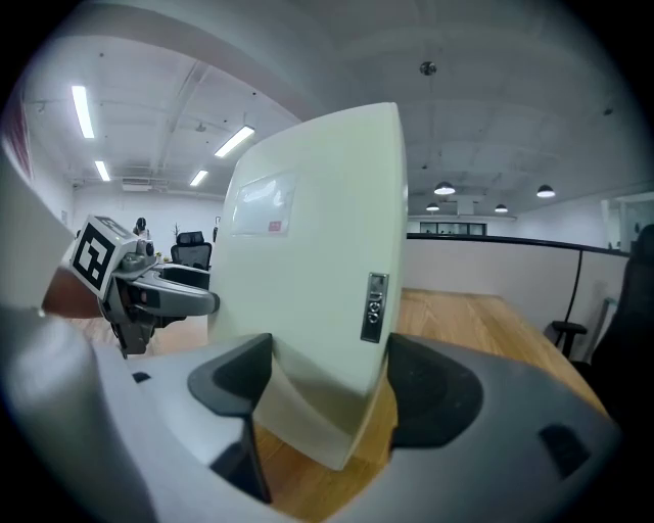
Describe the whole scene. A pale, cream-coloured case-like object stands on a wooden table between the dark-tipped jaws of a gripper. Another gripper device is visible on the left. Behind them is an office-like room with white walls, ceiling lights and dark chairs.
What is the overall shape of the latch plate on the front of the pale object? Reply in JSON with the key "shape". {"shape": "rectangle"}
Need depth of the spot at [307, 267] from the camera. 0.3 feet
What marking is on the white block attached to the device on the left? It has a black and white square marker pattern.
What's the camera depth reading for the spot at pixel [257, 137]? 9.2 feet
